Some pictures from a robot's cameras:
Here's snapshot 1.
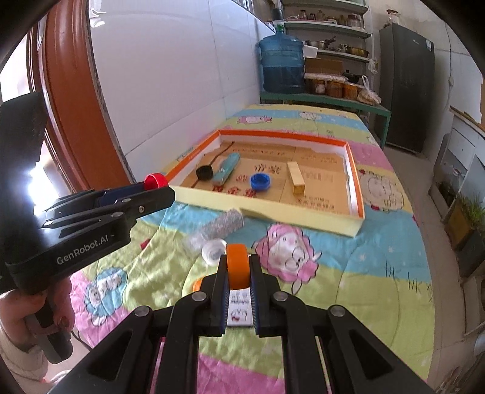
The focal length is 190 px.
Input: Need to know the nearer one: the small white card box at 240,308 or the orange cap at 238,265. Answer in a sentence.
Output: Between the small white card box at 240,308 and the orange cap at 238,265, the one more in the foreground is the orange cap.
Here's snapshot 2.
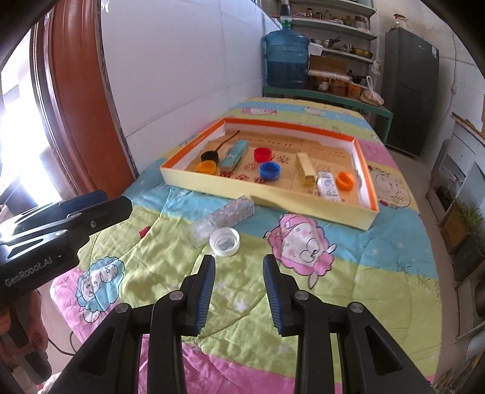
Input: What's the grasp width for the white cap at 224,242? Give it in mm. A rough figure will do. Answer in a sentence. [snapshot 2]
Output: Width-wise, the white cap at 224,242 comes in at 32 millimeters.
